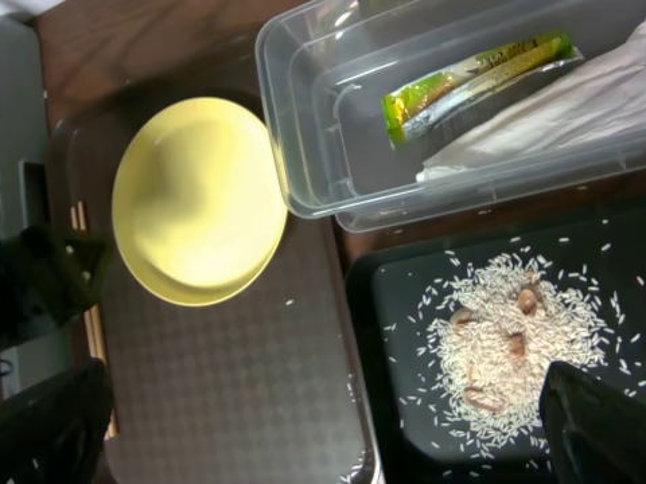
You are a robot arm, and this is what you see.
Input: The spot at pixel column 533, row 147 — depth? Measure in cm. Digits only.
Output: 28.5
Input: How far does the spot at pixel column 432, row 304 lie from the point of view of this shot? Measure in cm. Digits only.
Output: 33.2
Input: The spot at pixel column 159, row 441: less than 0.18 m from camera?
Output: No
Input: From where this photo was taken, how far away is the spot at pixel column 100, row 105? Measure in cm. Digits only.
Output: 44.8
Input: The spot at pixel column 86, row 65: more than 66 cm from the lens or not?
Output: No
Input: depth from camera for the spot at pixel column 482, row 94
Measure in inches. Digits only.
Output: 12.0
